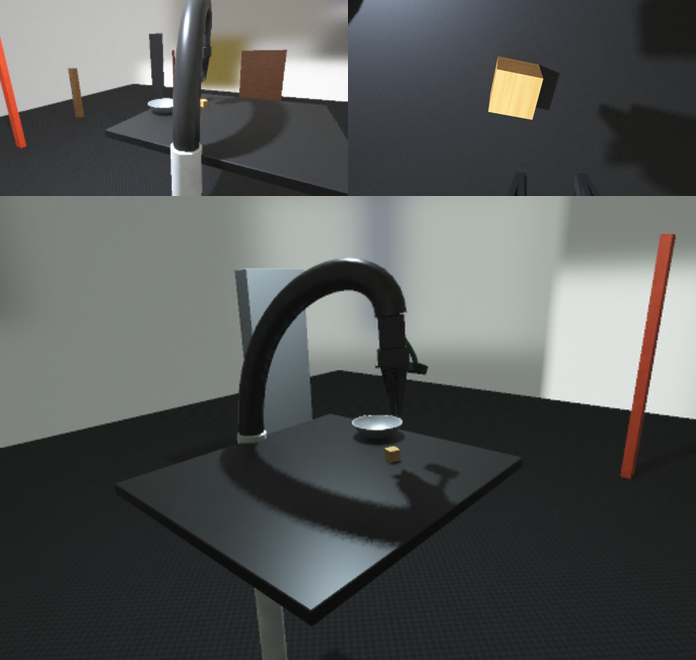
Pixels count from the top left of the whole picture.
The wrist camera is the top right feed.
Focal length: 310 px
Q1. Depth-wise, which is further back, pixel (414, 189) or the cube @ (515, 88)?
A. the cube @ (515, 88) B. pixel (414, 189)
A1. B

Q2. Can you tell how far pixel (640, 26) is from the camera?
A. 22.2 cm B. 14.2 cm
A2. A

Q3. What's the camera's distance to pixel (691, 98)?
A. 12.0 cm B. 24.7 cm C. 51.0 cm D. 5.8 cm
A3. B

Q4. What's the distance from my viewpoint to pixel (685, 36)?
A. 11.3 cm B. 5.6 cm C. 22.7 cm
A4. C

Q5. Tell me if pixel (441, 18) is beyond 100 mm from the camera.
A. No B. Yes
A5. B

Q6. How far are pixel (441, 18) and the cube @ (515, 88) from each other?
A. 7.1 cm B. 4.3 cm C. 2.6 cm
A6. A

